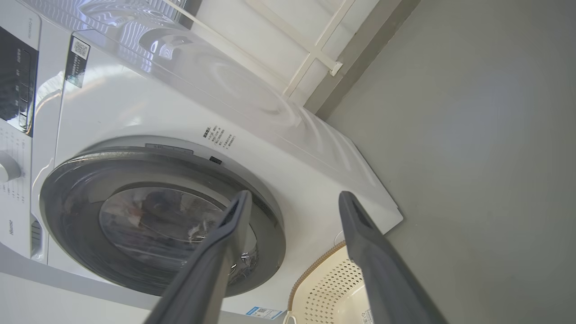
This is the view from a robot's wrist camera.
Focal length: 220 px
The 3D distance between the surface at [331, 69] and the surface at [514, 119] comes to 0.751 metres.
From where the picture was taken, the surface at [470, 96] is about 0.522 metres away.
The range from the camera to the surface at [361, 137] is 0.814 metres.
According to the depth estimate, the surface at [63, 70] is 0.277 metres from the camera.
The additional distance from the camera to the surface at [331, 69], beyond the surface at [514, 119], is 0.616 metres.
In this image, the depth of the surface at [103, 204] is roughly 0.392 metres.
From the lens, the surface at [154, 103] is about 0.310 metres away.
